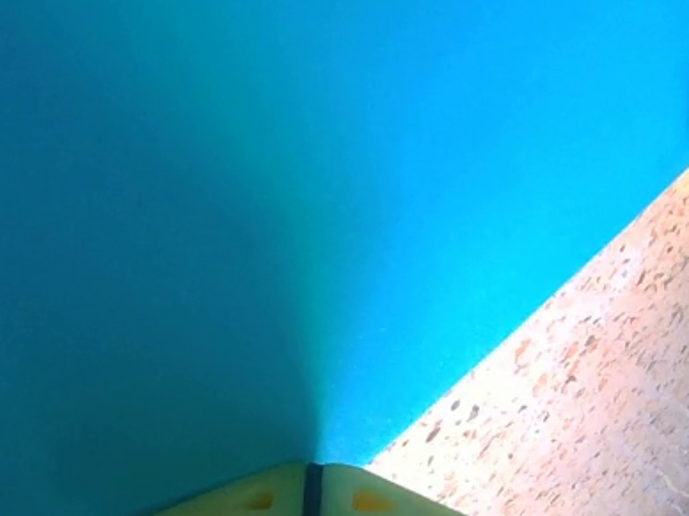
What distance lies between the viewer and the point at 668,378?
189 mm

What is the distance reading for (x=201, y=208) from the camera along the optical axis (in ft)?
0.20

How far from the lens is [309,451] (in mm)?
91

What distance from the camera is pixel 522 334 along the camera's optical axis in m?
0.12

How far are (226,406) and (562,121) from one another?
5.6cm

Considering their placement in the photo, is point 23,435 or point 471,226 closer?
point 23,435

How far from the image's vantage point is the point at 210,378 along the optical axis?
72 mm

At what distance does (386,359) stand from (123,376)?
0.127 feet

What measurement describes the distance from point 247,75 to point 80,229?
0.02m

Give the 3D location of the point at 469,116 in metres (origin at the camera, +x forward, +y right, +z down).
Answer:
(0.079, 0.014, -0.016)

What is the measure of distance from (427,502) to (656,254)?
8.2 centimetres

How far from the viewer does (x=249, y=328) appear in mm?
72

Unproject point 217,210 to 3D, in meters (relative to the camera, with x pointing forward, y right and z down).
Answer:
(0.062, -0.012, -0.004)

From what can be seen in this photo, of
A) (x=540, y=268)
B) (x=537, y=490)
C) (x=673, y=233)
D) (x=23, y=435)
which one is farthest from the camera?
(x=537, y=490)

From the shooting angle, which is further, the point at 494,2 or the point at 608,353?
the point at 608,353

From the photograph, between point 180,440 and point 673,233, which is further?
point 673,233

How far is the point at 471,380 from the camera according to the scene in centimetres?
11.2

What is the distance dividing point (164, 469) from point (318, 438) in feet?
0.08

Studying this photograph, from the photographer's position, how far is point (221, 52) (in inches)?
2.16

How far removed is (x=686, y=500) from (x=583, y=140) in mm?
270

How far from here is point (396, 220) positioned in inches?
3.13

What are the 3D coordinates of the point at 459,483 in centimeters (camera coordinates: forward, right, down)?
(13.1, 2.1, 4.2)

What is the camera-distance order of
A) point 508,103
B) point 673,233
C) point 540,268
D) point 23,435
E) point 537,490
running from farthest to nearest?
point 537,490, point 673,233, point 540,268, point 508,103, point 23,435
